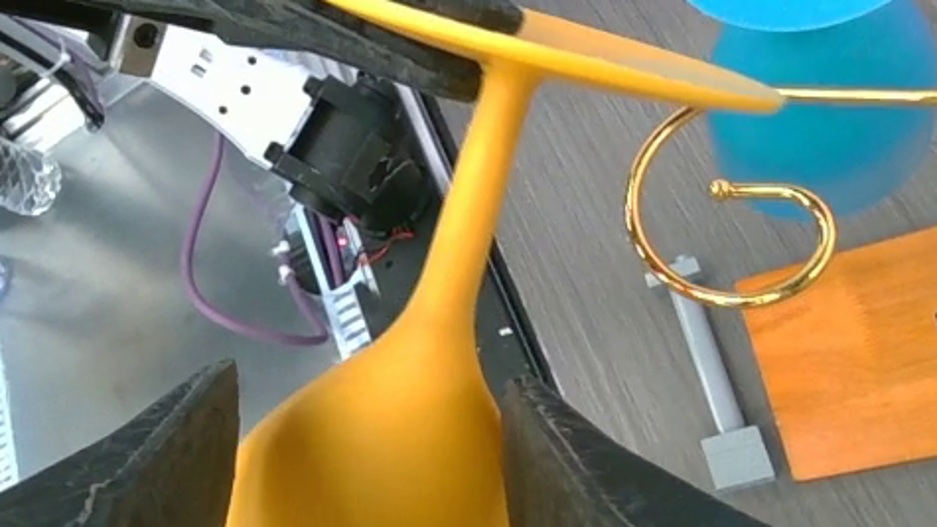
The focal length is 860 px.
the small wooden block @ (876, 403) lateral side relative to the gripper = right
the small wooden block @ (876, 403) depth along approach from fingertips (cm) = 16.2
